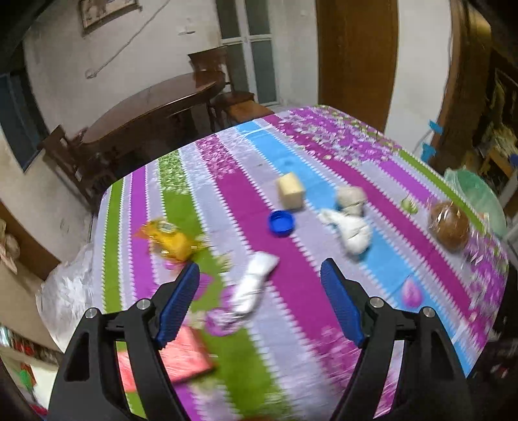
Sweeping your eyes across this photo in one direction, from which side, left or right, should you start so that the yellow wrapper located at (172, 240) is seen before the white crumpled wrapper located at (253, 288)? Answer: left
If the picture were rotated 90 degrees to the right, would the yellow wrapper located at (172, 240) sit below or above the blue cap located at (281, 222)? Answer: above
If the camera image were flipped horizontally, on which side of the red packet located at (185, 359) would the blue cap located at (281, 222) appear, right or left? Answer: left
